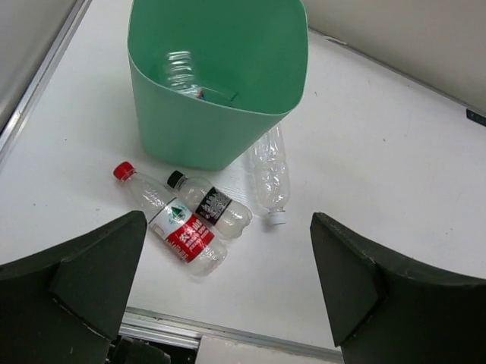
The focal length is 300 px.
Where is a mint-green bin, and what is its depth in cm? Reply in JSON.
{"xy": [247, 45], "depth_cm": 47.6}
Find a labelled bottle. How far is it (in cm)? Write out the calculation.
Pixel: (171, 220)
Opposite edges: (120, 163), (215, 267)
Apparent span = sqrt((215 - 120)^2 + (267 - 163)^2) = 141 px
Actual span ≈ 22.5 cm
Depth = focal length * actual span / apparent span = 300 * 22.5 / 141 = 47.9 cm
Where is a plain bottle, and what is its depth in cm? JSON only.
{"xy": [270, 170], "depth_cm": 60.5}
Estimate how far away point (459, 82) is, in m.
0.800
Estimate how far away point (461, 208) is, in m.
0.738
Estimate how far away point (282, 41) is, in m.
0.425
